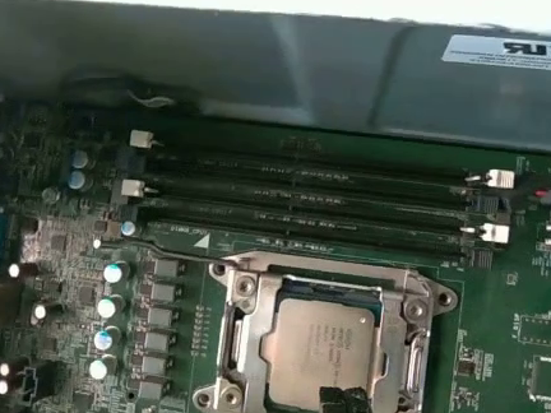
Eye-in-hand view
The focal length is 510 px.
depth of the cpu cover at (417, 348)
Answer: Estimated at 20.0 cm.
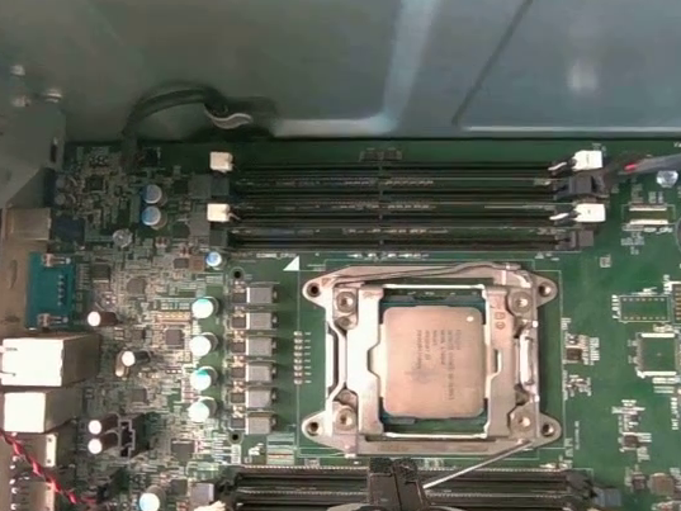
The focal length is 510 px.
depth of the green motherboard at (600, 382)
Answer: Estimated at 20.3 cm.
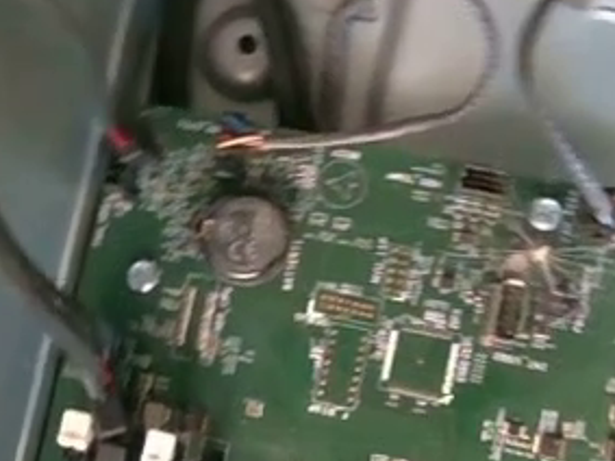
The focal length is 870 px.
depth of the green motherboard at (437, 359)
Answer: Estimated at 21.1 cm.
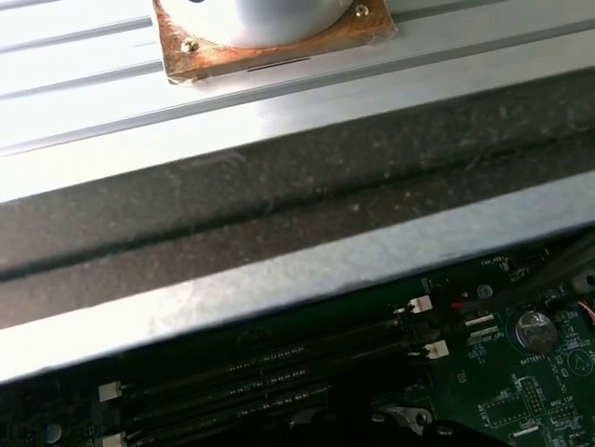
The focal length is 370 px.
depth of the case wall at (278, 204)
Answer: Estimated at 4.0 cm.
